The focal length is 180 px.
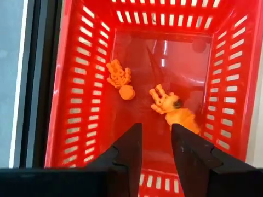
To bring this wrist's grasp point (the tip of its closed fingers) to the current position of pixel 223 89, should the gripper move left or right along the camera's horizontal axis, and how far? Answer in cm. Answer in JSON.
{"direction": "right", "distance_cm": 4.6}

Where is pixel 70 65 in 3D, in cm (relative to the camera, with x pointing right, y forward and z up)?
(-3.9, 11.7, 2.1)

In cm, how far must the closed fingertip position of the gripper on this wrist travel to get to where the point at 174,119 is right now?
3.3

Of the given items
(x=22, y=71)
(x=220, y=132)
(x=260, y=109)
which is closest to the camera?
(x=220, y=132)

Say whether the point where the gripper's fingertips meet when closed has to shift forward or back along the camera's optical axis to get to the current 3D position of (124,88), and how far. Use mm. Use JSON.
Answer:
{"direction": "forward", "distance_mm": 38}

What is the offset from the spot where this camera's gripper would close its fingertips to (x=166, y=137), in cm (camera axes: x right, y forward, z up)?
(1.4, 4.2, -1.3)

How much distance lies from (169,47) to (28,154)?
15.5 centimetres

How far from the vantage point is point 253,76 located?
0.291ft

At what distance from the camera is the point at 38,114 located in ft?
0.527

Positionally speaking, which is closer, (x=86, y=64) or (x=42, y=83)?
(x=86, y=64)

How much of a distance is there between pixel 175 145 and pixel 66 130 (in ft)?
0.236

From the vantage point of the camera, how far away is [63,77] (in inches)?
4.44

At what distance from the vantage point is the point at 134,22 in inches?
5.80

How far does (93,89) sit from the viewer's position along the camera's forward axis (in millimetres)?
144

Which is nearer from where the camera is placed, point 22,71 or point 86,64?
point 86,64

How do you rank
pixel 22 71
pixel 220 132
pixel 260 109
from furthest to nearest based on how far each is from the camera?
pixel 22 71 → pixel 260 109 → pixel 220 132

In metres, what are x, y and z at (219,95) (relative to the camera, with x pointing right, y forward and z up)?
(0.062, 0.121, 0.002)

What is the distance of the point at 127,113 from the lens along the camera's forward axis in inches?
6.17

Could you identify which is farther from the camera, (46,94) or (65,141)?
(46,94)

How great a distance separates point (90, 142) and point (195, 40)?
123mm

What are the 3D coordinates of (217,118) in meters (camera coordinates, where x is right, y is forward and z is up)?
(0.060, 0.120, -0.014)

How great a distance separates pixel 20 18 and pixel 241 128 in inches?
8.76

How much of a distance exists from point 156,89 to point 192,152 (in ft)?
0.266

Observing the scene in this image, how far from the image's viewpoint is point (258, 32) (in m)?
0.088

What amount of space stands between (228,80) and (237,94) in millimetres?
15

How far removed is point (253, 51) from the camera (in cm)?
8.8

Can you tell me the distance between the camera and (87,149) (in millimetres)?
147
